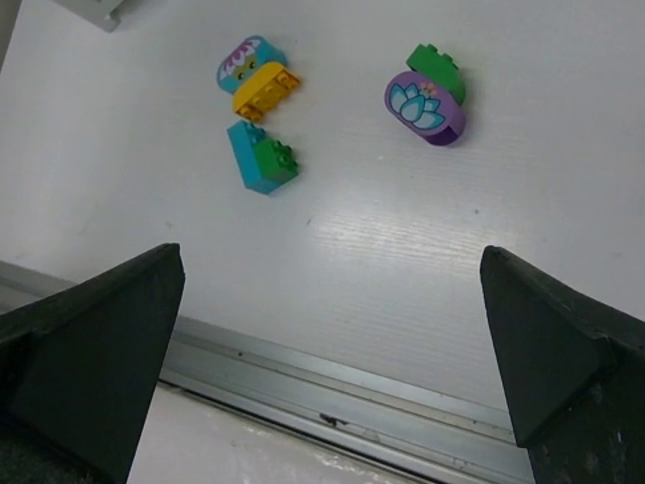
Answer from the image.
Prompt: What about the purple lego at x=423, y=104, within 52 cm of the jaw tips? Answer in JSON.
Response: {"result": true}

